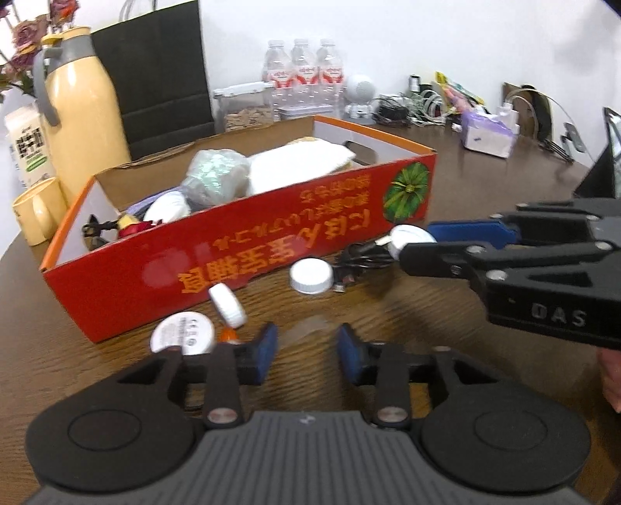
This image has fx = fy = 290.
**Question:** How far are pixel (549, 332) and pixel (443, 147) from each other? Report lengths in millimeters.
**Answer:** roughly 528mm

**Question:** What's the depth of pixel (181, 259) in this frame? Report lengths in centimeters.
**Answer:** roughly 16.8cm

